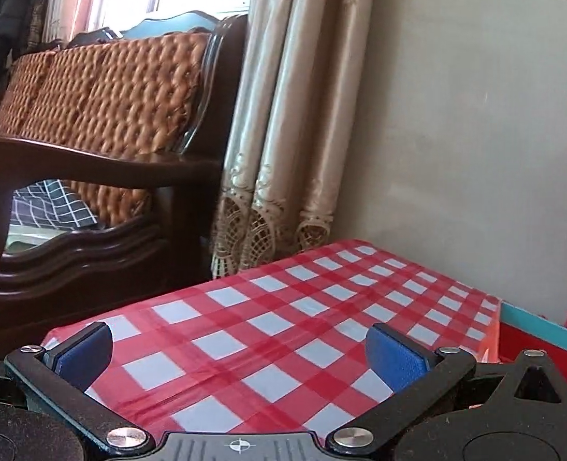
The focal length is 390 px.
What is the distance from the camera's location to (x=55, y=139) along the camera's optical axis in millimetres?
986

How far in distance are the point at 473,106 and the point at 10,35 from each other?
1.91m

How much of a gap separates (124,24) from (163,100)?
0.58 meters

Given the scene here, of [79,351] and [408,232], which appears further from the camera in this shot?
[408,232]

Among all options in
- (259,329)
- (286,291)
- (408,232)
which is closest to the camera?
(259,329)

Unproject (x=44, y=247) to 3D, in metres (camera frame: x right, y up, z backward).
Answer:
(-0.389, -0.028, -0.548)

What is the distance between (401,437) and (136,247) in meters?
0.68

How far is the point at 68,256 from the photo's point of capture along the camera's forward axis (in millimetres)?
576

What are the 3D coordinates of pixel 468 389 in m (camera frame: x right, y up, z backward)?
(0.048, -0.040, -0.085)

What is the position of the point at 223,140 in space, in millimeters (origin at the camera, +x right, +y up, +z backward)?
(-113, 174, -731)

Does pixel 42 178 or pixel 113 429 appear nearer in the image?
pixel 113 429

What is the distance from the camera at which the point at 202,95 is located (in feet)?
2.33

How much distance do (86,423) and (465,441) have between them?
0.07 m

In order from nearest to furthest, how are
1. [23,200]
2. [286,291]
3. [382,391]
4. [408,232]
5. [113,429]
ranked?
1. [113,429]
2. [382,391]
3. [286,291]
4. [408,232]
5. [23,200]

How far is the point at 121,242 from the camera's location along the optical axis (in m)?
0.66

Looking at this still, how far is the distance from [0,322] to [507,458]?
61.4 centimetres

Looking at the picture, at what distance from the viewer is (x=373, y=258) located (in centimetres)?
58.1

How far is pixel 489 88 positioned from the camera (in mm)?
542

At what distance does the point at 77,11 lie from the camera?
51.23 inches

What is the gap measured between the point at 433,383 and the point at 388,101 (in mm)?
643

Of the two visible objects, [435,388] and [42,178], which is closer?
[435,388]

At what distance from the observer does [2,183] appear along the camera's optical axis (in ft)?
1.32

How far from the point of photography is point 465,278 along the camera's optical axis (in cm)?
59.4
